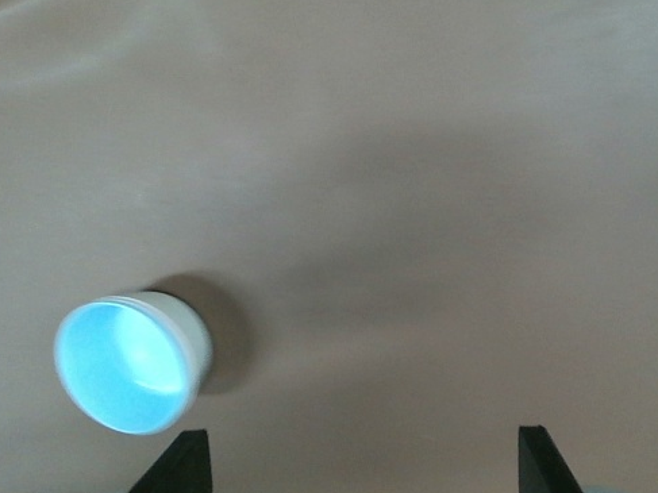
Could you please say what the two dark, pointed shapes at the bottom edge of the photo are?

The gripper's fingers.

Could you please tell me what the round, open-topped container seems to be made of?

It seems to be made of plastic.

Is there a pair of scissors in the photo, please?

No, there isn't.

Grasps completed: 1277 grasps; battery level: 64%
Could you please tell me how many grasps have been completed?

1277 grasps have been completed.

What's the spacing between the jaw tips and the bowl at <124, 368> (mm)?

395 mm, roughly.

